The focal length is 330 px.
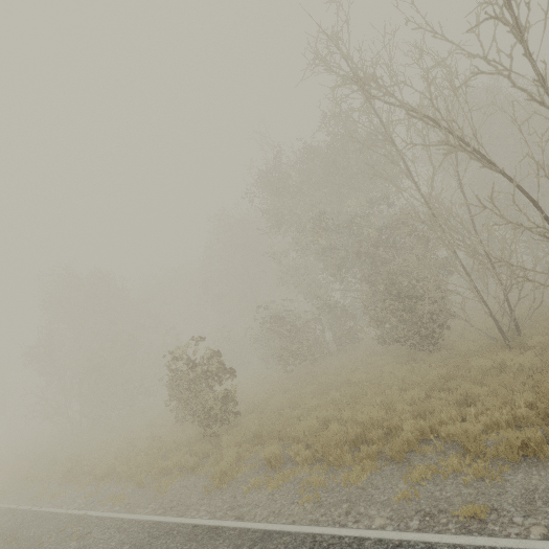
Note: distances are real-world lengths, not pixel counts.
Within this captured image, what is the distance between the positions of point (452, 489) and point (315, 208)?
1404 centimetres

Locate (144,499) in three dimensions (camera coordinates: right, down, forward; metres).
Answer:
(-3.49, 6.06, 8.89)

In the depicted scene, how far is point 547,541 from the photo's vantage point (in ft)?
11.8

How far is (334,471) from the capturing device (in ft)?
23.0

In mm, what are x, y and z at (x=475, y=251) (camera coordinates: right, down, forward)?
(6964, -788, 11590)

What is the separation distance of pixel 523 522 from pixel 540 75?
20.9 feet

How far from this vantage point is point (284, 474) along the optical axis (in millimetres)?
7588

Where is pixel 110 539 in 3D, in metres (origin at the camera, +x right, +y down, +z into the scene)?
(-3.41, 5.50, 6.83)

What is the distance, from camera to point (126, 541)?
6.53 metres

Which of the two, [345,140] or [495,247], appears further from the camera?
[495,247]

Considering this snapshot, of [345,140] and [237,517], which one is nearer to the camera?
[237,517]

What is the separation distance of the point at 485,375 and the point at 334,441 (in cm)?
468

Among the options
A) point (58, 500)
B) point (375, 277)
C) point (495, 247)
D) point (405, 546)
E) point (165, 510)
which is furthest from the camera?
point (495, 247)

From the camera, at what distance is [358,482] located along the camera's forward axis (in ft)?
20.1

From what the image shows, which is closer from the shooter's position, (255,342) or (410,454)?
(410,454)

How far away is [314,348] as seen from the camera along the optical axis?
2051 centimetres

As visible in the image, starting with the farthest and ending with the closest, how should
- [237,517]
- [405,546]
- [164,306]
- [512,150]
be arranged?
[164,306] → [512,150] → [237,517] → [405,546]

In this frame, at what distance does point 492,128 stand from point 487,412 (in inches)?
1015

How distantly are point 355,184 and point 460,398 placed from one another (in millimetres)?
14089

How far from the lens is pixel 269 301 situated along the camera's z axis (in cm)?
2561

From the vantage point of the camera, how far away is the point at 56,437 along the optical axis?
26.7 metres

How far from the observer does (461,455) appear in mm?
5995
